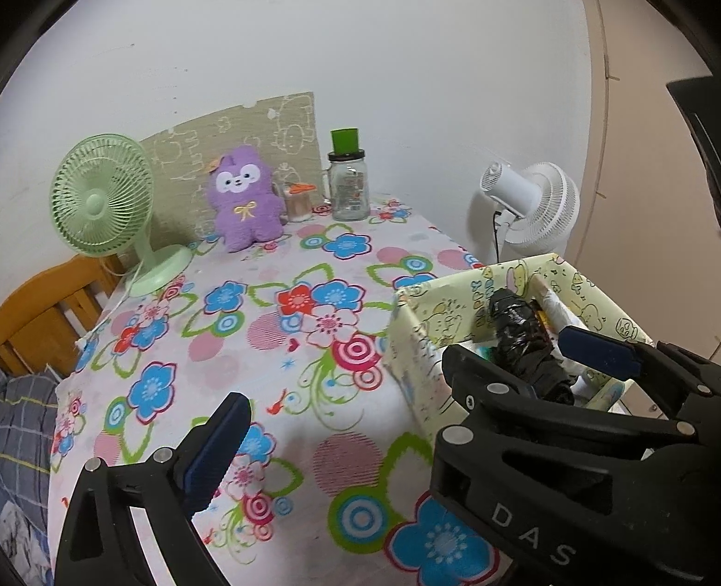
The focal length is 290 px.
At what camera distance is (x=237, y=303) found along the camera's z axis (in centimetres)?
38.9

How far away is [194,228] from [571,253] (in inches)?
56.20

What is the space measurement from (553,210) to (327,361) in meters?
0.661

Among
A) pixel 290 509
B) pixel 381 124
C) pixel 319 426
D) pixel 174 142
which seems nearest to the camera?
pixel 290 509

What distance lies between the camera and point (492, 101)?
0.636 metres

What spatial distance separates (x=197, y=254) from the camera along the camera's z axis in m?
0.545

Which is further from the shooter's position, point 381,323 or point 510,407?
point 381,323

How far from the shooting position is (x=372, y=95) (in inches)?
22.07

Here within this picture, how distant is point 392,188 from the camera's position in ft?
2.361

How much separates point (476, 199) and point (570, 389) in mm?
798

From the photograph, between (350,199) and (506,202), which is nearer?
(350,199)

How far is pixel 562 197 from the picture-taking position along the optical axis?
1.826 ft

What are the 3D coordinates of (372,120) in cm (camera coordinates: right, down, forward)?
(2.9, -41.8, 59.9)

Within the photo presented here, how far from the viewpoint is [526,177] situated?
2.241 ft

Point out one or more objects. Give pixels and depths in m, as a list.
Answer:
- floral tablecloth [312,279]: 0.420 m
- purple plush [245,200]: 0.497 m

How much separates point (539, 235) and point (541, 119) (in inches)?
19.30

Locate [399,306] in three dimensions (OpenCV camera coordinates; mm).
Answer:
(28, 10, 207)

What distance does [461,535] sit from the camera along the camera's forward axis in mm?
144
